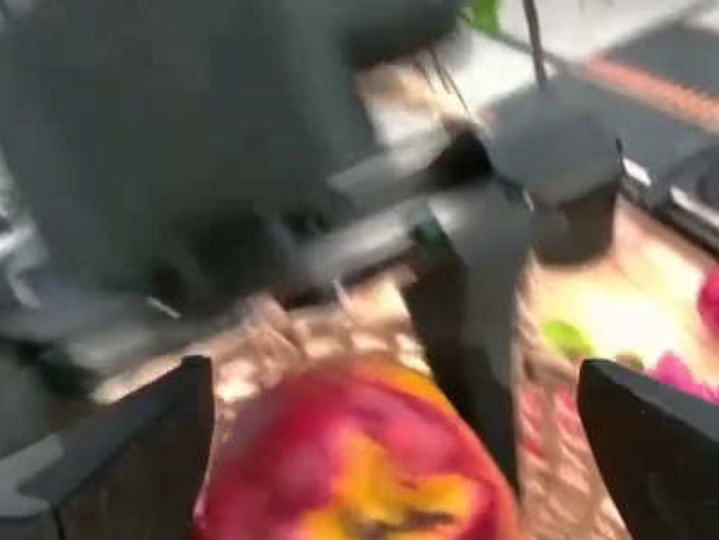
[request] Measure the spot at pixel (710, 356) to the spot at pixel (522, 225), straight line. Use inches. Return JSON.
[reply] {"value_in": 15.2}
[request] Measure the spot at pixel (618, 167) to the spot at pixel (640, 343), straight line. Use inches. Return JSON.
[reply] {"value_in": 6.1}
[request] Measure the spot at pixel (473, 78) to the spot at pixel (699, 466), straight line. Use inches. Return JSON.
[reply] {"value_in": 125.7}
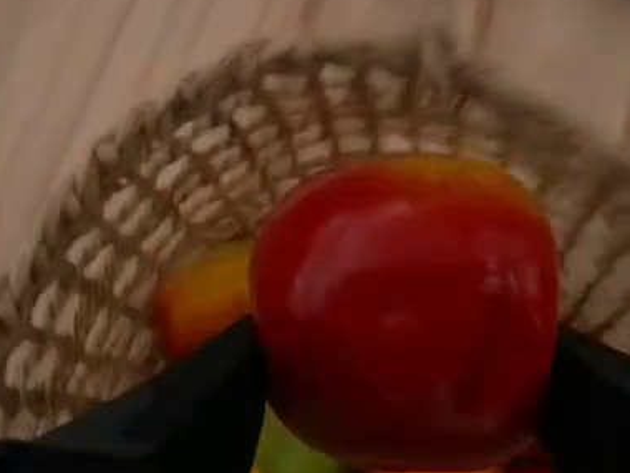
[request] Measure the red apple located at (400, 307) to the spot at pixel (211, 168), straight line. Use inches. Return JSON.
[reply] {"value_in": 8.0}
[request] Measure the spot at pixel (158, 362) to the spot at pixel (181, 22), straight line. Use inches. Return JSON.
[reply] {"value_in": 10.0}
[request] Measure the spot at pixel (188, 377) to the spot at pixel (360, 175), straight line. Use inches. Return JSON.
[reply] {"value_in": 1.6}
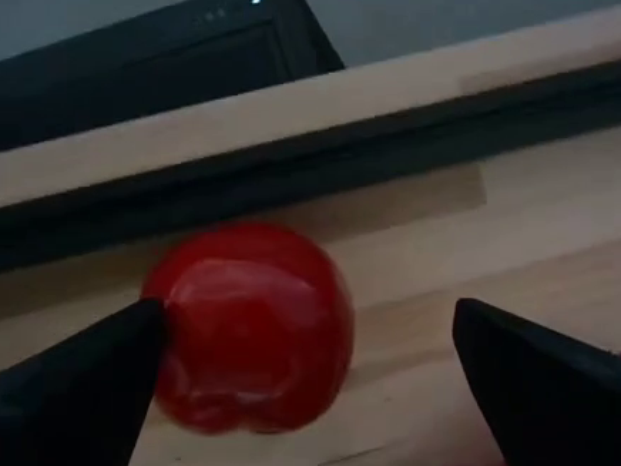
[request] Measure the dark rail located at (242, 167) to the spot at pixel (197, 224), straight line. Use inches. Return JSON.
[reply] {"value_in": 0.9}
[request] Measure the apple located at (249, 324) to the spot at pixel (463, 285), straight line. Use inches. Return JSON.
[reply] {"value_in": 3.6}
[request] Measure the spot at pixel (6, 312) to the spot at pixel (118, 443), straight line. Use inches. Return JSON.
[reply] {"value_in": 3.9}
